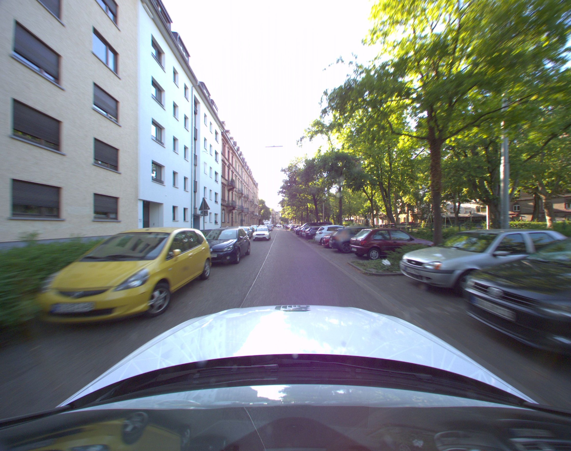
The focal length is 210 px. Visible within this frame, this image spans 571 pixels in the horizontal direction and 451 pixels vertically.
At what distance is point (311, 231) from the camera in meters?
22.0

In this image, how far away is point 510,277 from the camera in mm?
2754

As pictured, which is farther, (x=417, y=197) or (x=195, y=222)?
(x=417, y=197)

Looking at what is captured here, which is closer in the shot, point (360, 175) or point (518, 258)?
point (518, 258)

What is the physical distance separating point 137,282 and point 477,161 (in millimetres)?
18767

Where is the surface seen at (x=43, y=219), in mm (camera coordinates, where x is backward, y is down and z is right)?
(-8288, -199, -9554)

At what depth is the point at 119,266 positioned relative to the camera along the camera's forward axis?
11.7ft

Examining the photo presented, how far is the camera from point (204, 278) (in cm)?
612

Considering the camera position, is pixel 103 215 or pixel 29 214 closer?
pixel 29 214

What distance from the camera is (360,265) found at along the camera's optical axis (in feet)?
25.6

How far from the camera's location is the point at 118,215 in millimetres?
12219

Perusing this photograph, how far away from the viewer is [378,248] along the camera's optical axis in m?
9.03

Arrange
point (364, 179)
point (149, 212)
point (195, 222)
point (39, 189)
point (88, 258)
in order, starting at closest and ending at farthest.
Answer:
point (88, 258)
point (39, 189)
point (149, 212)
point (364, 179)
point (195, 222)

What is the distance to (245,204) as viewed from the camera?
56.9m

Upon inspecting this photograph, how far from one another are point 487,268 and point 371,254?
19.8ft

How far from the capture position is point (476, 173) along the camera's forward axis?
43.4 ft

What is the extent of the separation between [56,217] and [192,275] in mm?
8263

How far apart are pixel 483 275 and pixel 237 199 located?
46366 millimetres

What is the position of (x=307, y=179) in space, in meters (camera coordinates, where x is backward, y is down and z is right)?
(-22.35, -4.63, 1.85)

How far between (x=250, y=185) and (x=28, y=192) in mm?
60874

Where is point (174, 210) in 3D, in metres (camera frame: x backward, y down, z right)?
(-19.04, -1.22, -10.23)

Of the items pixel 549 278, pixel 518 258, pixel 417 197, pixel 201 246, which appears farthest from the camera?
pixel 417 197

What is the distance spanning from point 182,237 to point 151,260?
1.27 meters
